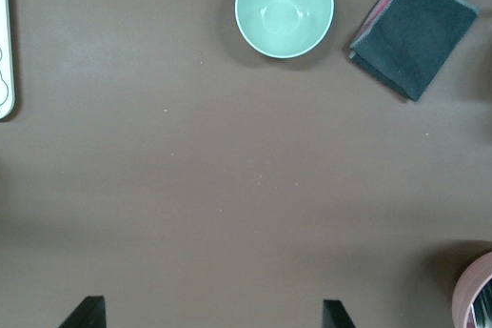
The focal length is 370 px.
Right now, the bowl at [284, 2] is 431 mm from the gripper tips.
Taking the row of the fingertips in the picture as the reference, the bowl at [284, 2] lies above it.
